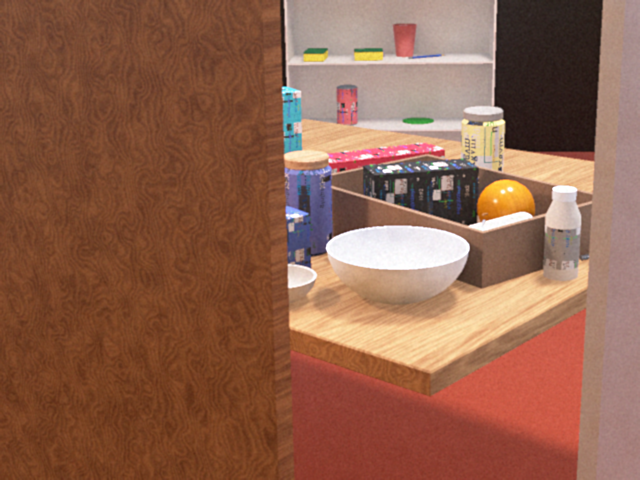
Measured in 3D, the distance from the spot at pixel (480, 159) to the jar at pixel (311, 193) is 0.37 meters.
Measured in 3D, the distance from the box at pixel (427, 187) to the spot at pixel (22, 100) is 0.68 meters.
Measured in 3D, the distance from the spot at pixel (482, 401) to the bowl at pixel (397, 254) is 1.12 meters.
Measured in 3D, the distance from the bottle at pixel (562, 236) to the spot at pixel (458, 239) is 0.14 meters.
